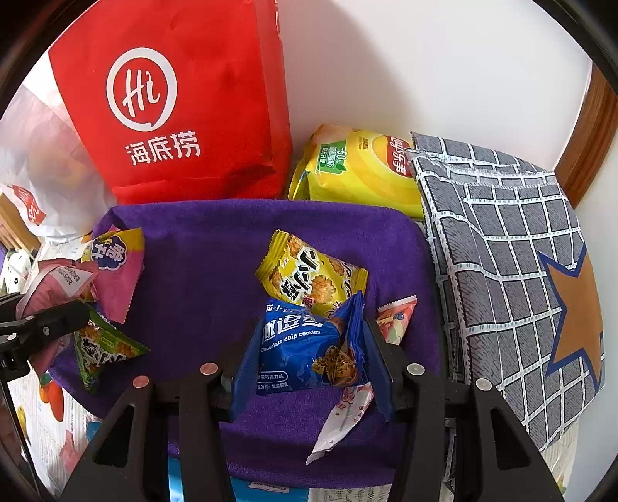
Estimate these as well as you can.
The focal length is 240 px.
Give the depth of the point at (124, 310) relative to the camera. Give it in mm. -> Maybe 138 mm.
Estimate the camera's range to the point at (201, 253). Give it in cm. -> Maybe 20.6 cm.
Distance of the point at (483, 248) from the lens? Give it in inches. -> 6.6 in, roughly.
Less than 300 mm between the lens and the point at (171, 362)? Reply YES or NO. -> YES
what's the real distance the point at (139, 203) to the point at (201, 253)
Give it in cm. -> Around 12.3 cm.
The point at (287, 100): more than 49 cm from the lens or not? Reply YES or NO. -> NO
